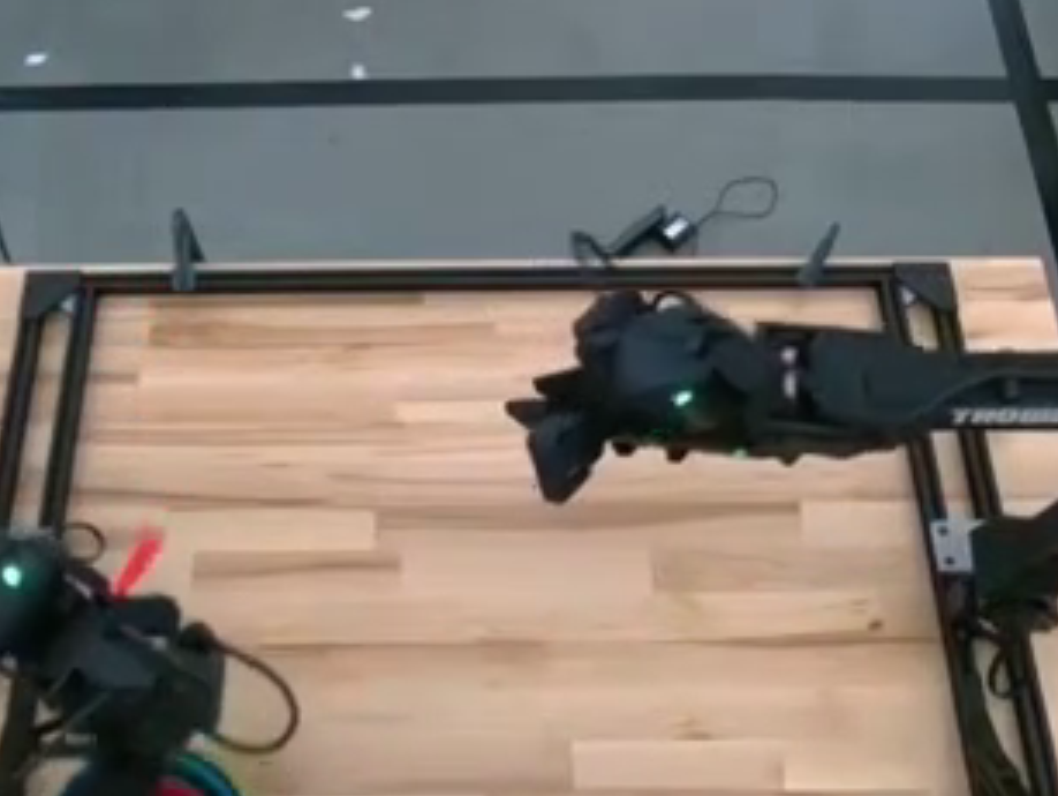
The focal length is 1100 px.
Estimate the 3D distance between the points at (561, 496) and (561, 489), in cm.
0.5
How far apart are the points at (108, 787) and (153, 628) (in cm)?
12.5
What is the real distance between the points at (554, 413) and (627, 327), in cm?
7.6
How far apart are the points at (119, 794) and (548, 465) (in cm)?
36.4
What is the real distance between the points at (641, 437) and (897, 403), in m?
0.172
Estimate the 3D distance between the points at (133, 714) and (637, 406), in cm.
37.8
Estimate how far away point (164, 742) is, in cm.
68.3
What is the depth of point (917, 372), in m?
0.670
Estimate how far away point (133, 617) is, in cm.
83.7
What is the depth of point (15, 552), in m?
0.658
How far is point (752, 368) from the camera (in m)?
0.659
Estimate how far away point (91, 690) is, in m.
0.676
